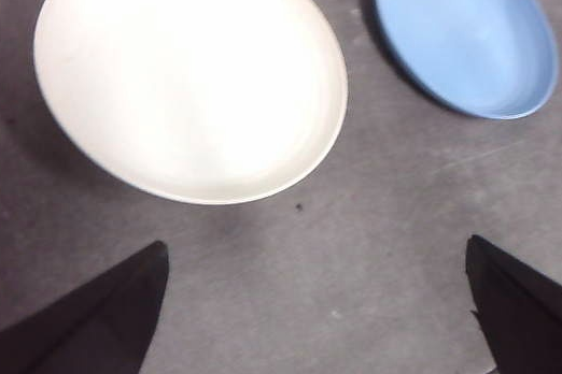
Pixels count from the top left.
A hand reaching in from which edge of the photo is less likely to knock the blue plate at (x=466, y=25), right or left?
left
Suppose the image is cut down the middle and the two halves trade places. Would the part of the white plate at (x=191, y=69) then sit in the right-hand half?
yes
